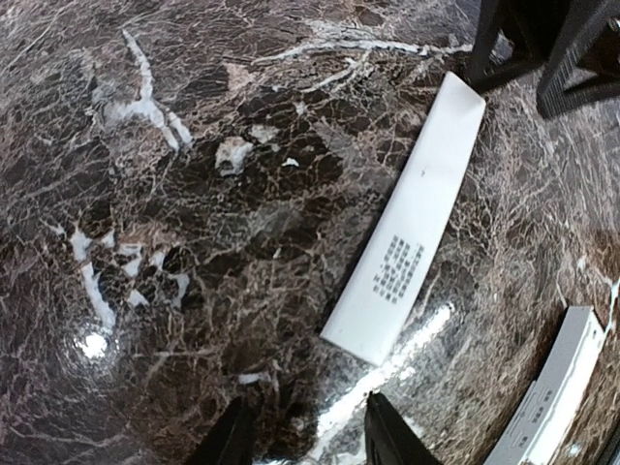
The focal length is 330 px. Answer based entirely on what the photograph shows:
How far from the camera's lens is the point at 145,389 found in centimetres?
10.0

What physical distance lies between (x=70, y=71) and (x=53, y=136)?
0.106ft

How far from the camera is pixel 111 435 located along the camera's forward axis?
93mm

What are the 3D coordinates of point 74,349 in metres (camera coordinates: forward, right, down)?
(0.095, -0.082, 0.041)

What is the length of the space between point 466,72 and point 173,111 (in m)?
0.161

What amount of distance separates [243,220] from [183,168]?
0.030 metres

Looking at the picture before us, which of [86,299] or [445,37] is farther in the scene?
[445,37]

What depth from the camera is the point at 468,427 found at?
12.8 cm

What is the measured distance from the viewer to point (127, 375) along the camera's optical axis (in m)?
0.099

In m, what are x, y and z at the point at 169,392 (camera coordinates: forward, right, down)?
(0.102, -0.047, 0.056)

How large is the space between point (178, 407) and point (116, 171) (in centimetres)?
8.8

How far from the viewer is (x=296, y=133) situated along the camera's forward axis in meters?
0.129

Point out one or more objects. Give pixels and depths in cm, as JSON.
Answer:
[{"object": "flat white cover strip", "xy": [407, 246], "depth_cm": 13.2}]

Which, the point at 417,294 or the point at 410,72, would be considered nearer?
the point at 417,294

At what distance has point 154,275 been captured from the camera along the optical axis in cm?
10.7

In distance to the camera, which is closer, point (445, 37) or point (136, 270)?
point (136, 270)

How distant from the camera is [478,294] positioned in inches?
5.51

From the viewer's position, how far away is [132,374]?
100mm
